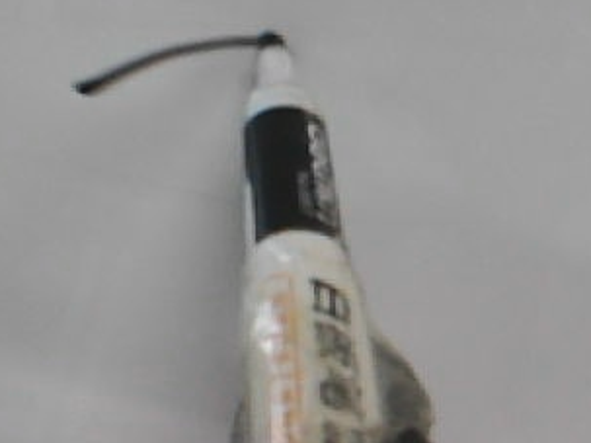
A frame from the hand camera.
> depth of the surface at column 404, row 295
[centimetres]
~19.5 centimeters
> I need to know which of the surface at column 252, row 217 and the surface at column 250, row 389 is farther from the camera.
The surface at column 252, row 217
> Give an estimate of the distance between the surface at column 404, row 295 and the surface at column 322, row 410. [centimetres]
~7.9 centimeters
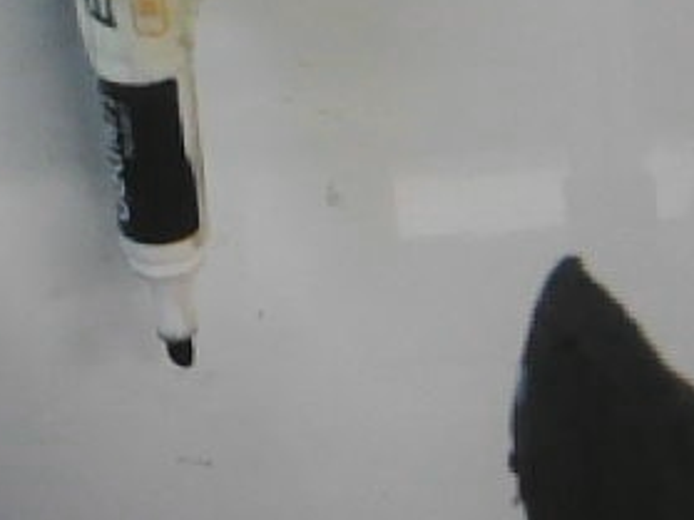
> depth of the surface at column 620, row 324
[centimetres]
~10.9 centimeters
> I need to know which of the surface at column 376, row 486 and the surface at column 50, row 177 is farther from the camera.
The surface at column 376, row 486
> Give an estimate of the distance between the surface at column 461, row 95 and the surface at column 50, row 177. [centimetres]
~7.6 centimeters
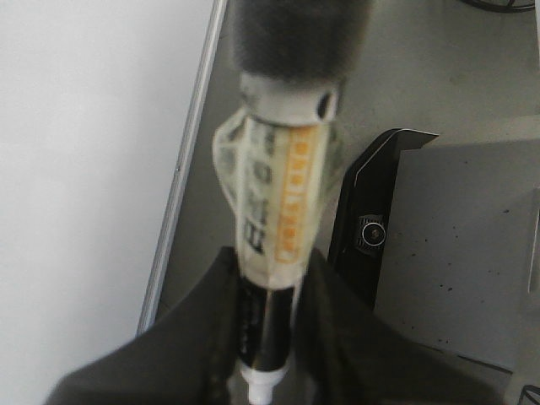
> depth of the surface at column 355, row 209
[centimetres]
~95.0 centimeters
> I need to know which of the surface at column 475, row 384 and the surface at column 197, row 61 is farther from the camera.
The surface at column 197, row 61
> Give an estimate of the distance between the surface at column 475, row 384 and the surface at column 275, row 223. [centimetres]
~4.3 centimeters
